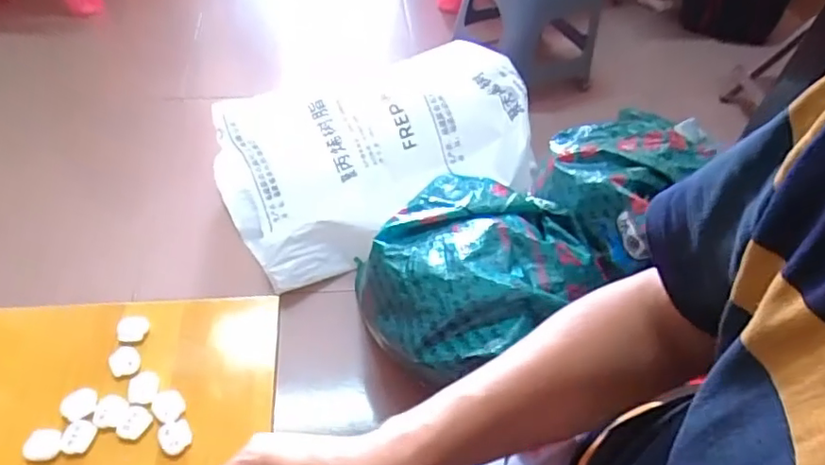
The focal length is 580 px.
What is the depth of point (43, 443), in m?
0.39
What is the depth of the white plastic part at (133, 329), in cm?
45.2
